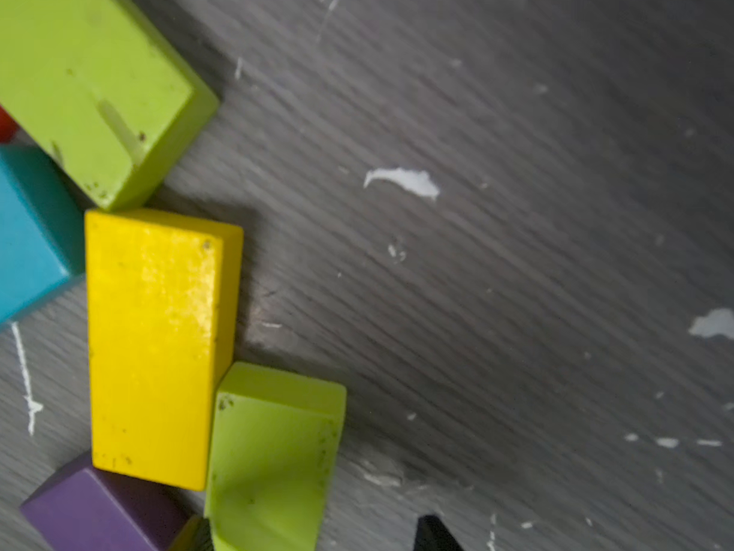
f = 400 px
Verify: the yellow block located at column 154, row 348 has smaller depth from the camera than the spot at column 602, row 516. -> Yes
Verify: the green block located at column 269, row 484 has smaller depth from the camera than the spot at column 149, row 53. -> No
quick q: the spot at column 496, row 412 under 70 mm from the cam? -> No
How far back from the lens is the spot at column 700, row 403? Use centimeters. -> In this image, the depth of the spot at column 700, row 403 is roughly 10.0 cm.
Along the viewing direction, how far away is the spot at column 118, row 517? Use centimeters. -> The spot at column 118, row 517 appears at a camera distance of 9.4 cm.
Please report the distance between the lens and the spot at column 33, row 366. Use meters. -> Along the camera's viewing axis, the spot at column 33, row 366 is 0.101 m out.
